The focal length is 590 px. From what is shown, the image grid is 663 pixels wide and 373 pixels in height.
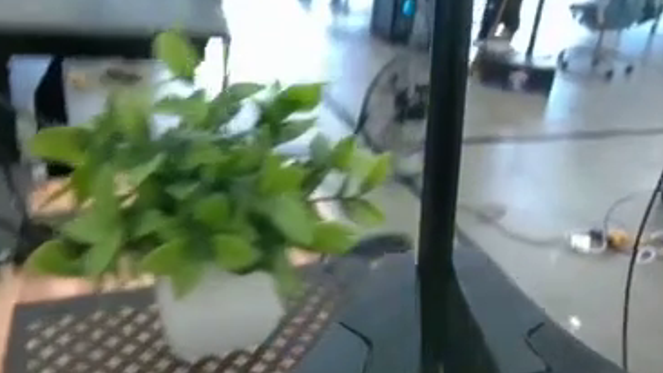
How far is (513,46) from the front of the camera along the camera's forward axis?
15.137 feet

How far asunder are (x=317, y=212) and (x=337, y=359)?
20.9 centimetres

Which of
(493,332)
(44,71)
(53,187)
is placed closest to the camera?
(493,332)

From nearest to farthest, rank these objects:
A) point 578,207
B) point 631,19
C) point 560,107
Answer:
1. point 578,207
2. point 560,107
3. point 631,19

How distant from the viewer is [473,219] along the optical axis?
2513 mm

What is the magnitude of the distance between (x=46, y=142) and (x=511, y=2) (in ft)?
15.434

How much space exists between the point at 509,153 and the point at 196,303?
309.5 centimetres

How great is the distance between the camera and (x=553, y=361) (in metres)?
0.064

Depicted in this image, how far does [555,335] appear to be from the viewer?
0.070m

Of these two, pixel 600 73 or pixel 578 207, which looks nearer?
pixel 578 207

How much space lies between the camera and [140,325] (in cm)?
34.5

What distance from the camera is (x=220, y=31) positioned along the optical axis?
96.0 cm

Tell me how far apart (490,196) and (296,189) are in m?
2.567

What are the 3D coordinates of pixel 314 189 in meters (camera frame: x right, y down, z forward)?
(-0.007, 0.001, 0.265)

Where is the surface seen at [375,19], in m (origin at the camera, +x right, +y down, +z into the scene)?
(0.390, -1.439, 4.985)

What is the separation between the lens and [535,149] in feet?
10.731

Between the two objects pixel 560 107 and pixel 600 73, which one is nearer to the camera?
pixel 560 107

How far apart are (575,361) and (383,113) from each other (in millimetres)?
2672

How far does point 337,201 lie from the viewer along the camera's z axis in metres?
0.275

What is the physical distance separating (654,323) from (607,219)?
0.723 metres

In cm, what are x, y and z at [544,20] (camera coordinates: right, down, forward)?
(180.7, -140.3, 481.6)

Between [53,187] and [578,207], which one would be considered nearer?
[53,187]

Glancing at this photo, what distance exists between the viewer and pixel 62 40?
904mm
